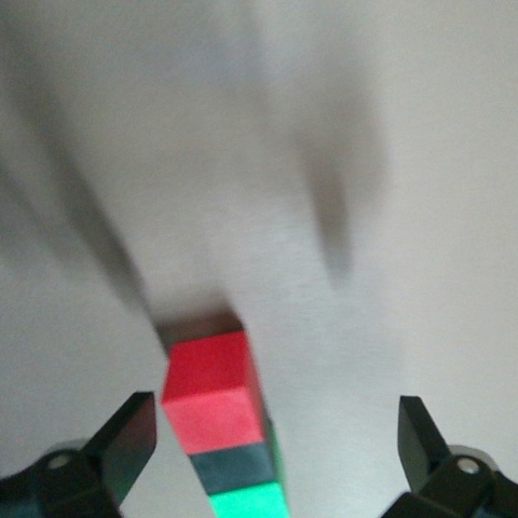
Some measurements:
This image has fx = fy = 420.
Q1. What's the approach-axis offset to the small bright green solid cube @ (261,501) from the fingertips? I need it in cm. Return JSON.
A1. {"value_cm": 1.0}

